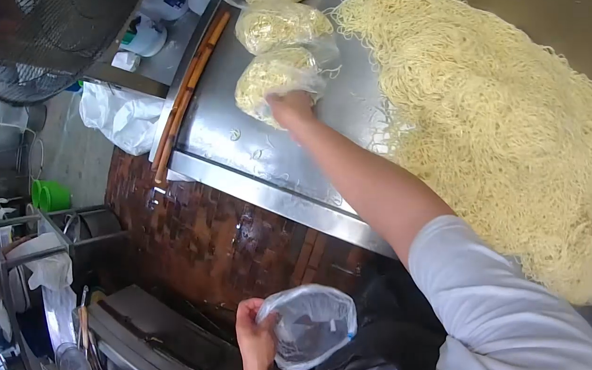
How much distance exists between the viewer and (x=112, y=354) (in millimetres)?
927

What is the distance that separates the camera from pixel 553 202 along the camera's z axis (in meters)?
0.430

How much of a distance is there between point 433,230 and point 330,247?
1.175 meters

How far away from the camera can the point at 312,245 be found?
4.878ft

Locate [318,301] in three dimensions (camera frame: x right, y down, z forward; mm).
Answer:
(35, 198, 469)

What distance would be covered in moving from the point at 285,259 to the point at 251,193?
3.105 ft

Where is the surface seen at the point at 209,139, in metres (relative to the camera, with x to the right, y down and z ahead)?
(-0.220, -0.117, 0.710)

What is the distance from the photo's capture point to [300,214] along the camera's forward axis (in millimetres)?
627

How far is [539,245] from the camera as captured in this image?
455 mm

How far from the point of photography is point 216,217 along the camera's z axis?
1.633 m

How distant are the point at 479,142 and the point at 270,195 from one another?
0.446 m

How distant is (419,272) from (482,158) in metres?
0.315

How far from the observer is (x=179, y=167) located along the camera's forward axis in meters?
0.702

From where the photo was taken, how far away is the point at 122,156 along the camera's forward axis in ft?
5.902

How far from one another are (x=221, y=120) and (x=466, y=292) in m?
0.654

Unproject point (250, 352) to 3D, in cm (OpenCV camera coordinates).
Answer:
(-8.3, 26.5, 41.1)

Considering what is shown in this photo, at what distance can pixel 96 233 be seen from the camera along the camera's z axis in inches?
78.02
